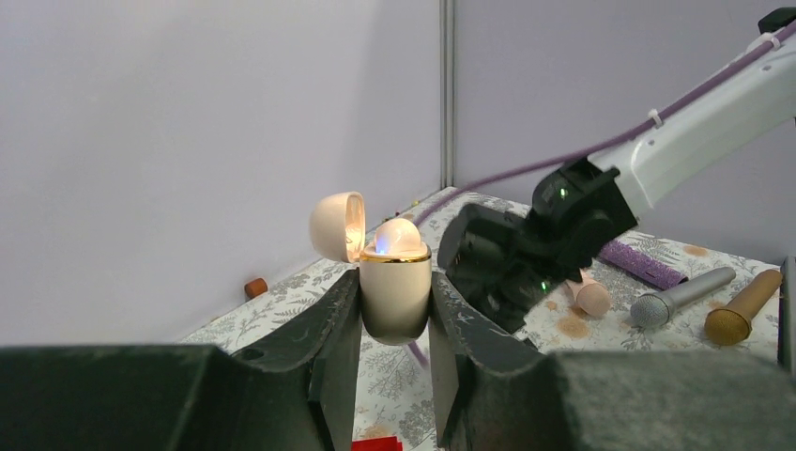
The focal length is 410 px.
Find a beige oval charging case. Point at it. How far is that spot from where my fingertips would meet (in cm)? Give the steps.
Where the fingertips would meet: pixel (393, 280), depth ≈ 14.9 cm
Beige oval charging case: pixel (393, 277), depth ≈ 11.6 cm
Ahead = object depth − fingertip depth = 11.6 − 14.9 = -3.3 cm
Right of the fingertips ≈ 0.0 cm
Down from the fingertips ≈ -0.5 cm
Distance = √(ahead² + right² + down²) = √((-3.3)² + 0.0² + (-0.5)²) = 3.3 cm
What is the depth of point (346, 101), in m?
0.793
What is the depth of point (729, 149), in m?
0.332
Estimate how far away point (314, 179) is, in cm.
78.0
